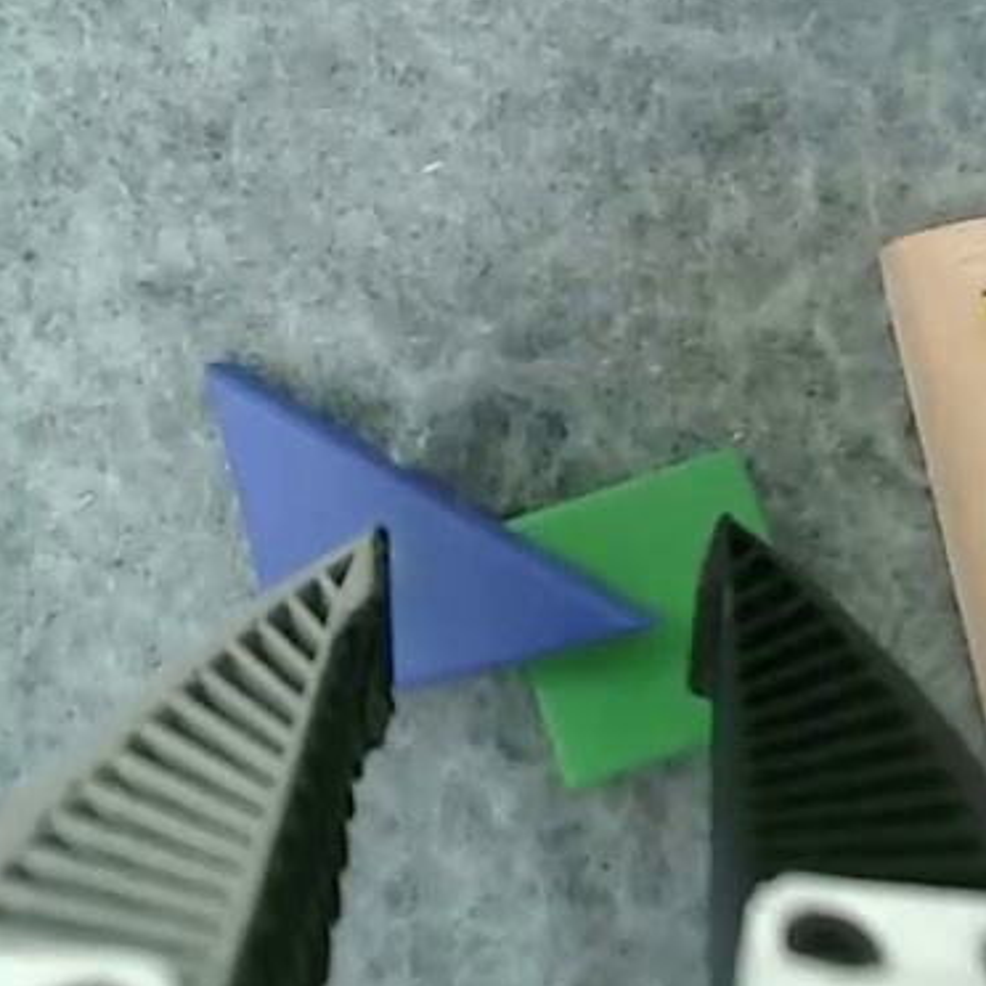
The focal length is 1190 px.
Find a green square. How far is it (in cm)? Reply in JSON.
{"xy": [618, 709], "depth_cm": 15.5}
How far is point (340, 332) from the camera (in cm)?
17.0
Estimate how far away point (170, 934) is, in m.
0.076
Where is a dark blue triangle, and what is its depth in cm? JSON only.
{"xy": [483, 602], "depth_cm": 14.7}
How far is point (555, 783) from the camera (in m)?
0.164
